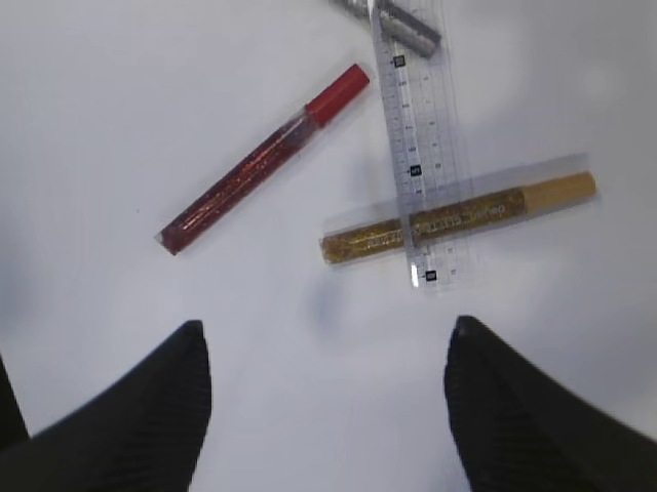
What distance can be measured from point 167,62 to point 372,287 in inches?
6.10

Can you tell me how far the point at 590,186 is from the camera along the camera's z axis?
23.6 centimetres

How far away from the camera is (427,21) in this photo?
0.245 meters

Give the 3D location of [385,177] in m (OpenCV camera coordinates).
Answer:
(0.028, -0.024, 0.253)

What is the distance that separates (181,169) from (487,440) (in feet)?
0.686

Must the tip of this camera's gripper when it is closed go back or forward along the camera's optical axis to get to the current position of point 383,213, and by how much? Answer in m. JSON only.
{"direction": "forward", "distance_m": 0.133}

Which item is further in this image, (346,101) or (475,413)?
(346,101)

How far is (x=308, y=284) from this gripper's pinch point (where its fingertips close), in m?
0.139

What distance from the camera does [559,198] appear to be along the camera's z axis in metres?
0.237

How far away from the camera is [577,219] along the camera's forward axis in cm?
24.6

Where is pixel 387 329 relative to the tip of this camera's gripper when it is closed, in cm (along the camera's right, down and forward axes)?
(3.0, 2.8, 13.7)

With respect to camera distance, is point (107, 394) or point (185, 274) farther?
point (185, 274)

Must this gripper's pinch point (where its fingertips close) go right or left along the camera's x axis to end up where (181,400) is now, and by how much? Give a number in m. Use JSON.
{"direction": "left", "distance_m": 0.027}

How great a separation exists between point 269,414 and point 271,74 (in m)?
0.176

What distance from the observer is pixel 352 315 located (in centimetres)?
25.9

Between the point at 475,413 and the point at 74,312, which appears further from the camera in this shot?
the point at 74,312

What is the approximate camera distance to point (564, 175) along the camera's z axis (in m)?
0.245

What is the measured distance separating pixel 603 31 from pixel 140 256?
25.4 centimetres

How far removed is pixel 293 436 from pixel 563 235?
17.1 cm

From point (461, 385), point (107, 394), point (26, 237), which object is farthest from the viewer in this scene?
point (26, 237)

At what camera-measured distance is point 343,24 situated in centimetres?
24.9

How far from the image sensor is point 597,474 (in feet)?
0.202

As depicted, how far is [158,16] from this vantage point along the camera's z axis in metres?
0.257

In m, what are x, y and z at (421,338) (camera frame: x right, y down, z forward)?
(0.046, 0.057, 0.257)

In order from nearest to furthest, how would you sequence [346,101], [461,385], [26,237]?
[461,385] < [346,101] < [26,237]

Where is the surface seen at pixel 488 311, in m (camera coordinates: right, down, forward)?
(0.079, 0.043, 0.253)

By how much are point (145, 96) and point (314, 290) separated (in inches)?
5.21
